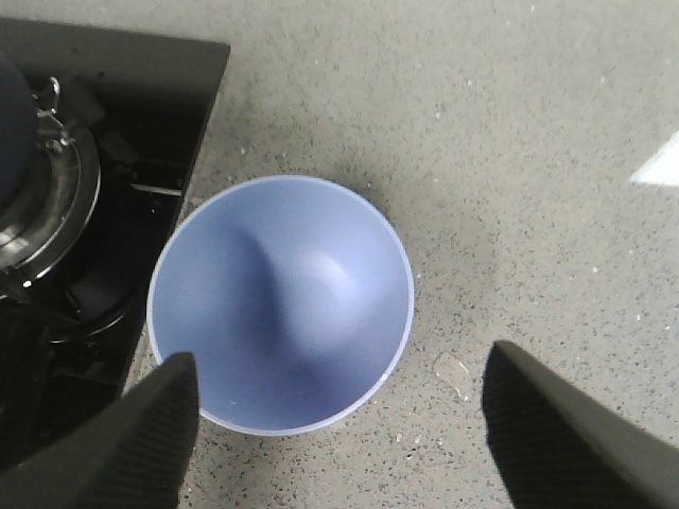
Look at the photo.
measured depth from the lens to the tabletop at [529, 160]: 39.6 cm
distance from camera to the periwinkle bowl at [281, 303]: 35.3 cm
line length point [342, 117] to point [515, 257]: 17.2 cm
